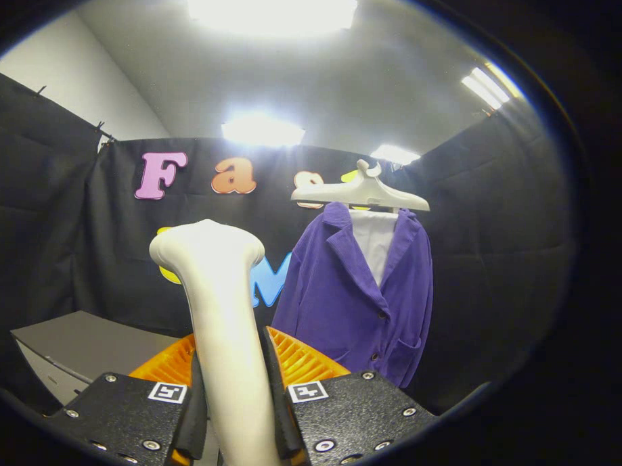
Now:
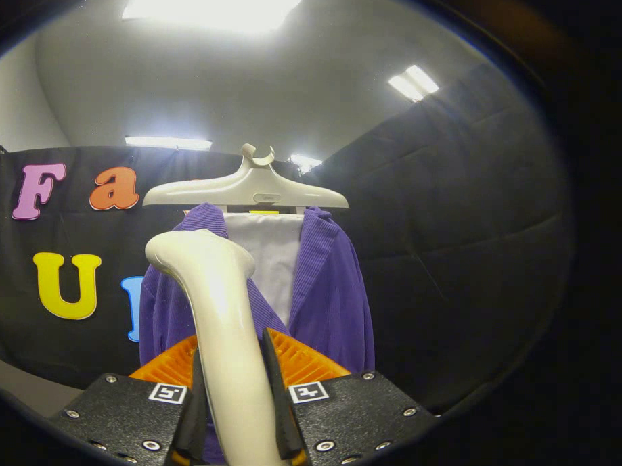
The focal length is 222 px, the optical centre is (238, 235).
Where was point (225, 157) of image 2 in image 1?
[327, 151]
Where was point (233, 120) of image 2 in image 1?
[327, 110]
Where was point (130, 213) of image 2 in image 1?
[249, 197]
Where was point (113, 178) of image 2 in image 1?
[232, 166]
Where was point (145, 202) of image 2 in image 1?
[294, 197]
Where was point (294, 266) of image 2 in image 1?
[389, 248]
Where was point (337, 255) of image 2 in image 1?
[416, 245]
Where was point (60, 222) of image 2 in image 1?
[184, 202]
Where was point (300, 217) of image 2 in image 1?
[395, 215]
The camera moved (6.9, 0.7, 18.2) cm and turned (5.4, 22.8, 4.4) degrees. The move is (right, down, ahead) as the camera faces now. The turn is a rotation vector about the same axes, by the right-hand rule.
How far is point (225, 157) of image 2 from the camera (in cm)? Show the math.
Same point in image 1: (327, 151)
Lens distortion: too large to triangulate
Depth by eye ≈ 107.6 cm
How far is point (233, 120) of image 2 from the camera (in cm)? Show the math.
Same point in image 1: (327, 110)
Lens distortion: too large to triangulate
Depth by eye ≈ 217.4 cm
